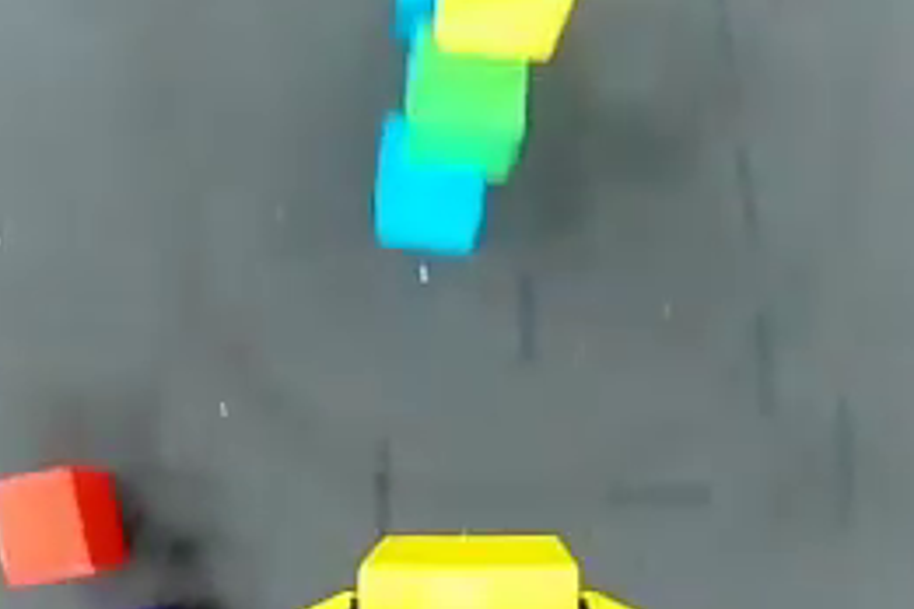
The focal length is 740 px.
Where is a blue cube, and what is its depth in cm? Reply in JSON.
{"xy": [428, 204], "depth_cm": 21.0}
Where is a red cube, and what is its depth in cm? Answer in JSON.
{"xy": [57, 519], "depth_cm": 17.5}
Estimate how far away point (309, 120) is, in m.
0.236
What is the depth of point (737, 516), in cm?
23.2
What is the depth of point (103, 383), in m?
0.213
